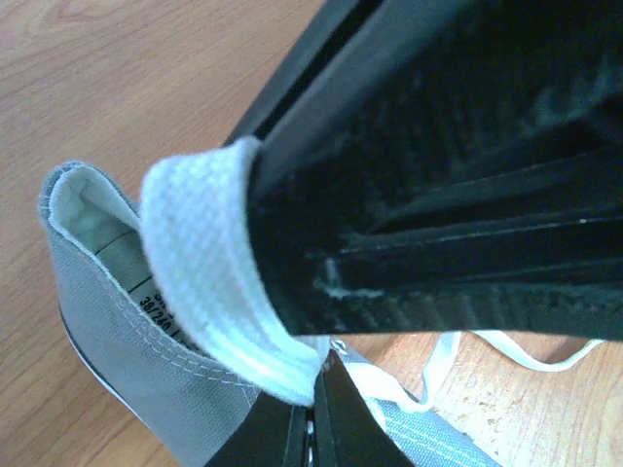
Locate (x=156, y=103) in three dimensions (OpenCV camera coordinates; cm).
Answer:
(-8.0, -7.0, 20.0)

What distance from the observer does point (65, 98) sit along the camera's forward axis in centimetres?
18.9

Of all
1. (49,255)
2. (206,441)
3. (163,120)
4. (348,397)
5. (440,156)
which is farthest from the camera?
(163,120)

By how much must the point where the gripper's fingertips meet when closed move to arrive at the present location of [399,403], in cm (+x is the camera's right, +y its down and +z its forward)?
(3.1, 2.4, 3.6)

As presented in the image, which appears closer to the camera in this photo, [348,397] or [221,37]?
[348,397]

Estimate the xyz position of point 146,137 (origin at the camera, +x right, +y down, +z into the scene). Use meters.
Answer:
(-0.082, -0.050, 0.192)

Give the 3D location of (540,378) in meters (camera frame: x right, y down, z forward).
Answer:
(0.122, 0.075, 0.198)

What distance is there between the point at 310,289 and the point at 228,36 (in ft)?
0.755

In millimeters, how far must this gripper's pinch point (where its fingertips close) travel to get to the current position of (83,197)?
82

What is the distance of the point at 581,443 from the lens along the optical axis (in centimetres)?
19.0

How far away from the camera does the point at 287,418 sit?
0.063 meters

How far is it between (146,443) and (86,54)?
0.633ft

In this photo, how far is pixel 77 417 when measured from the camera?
14.5 centimetres

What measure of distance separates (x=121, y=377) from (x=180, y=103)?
145 millimetres

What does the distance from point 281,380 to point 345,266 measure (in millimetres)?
33

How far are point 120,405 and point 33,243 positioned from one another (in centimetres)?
7.9

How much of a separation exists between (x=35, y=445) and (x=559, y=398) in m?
0.239

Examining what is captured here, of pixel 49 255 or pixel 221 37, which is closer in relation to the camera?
pixel 49 255

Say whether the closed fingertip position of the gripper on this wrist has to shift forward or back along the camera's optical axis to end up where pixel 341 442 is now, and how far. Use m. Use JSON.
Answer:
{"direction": "back", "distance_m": 0.041}

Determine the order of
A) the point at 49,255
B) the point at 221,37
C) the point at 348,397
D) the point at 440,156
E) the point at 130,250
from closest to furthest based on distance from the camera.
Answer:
1. the point at 440,156
2. the point at 348,397
3. the point at 130,250
4. the point at 49,255
5. the point at 221,37

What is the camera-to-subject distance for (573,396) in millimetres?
199

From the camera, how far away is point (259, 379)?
0.198ft

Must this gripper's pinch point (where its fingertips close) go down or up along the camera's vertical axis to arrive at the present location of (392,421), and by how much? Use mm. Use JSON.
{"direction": "down", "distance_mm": 29}

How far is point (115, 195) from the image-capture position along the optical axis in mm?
110

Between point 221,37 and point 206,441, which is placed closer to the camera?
point 206,441

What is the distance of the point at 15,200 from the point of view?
16.7 centimetres

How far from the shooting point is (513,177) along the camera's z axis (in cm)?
4.0
